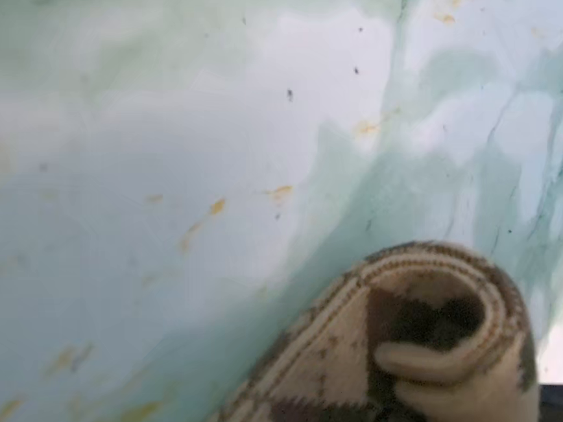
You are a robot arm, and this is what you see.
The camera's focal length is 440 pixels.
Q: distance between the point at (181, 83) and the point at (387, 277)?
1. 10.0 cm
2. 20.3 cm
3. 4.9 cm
3
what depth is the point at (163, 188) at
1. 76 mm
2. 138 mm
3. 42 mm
1
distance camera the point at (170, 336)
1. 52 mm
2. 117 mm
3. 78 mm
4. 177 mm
3
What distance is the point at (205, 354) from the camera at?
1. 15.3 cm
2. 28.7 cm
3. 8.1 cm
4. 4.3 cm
3
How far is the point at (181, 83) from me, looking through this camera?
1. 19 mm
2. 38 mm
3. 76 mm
3
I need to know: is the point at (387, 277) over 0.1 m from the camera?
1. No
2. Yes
1
